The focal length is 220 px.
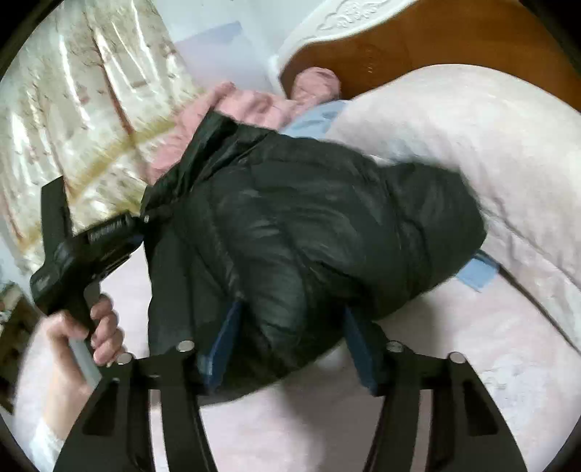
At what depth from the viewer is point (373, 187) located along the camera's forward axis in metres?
0.12

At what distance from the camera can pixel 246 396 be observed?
0.16m

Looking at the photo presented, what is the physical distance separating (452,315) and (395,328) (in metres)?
0.05

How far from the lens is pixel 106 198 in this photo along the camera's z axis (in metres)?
0.90

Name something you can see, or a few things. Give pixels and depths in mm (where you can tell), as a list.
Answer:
- jacket (309, 226): 117 mm
- pale pink pillow (472, 145)

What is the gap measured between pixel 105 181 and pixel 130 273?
770 millimetres

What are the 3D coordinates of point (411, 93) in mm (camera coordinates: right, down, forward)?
(132, -162, 173)

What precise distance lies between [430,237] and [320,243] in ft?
0.22

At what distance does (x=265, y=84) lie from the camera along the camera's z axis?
1.05m

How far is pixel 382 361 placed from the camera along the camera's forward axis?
66mm

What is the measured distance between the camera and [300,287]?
0.334ft

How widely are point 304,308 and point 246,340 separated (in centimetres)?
3.4

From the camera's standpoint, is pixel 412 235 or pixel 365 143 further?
pixel 365 143

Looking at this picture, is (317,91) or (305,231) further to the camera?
(317,91)

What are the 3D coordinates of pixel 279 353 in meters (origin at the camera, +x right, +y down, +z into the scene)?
(-0.005, 0.052, 0.098)

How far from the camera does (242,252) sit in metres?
0.12

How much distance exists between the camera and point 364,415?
117 millimetres

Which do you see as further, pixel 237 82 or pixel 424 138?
pixel 237 82
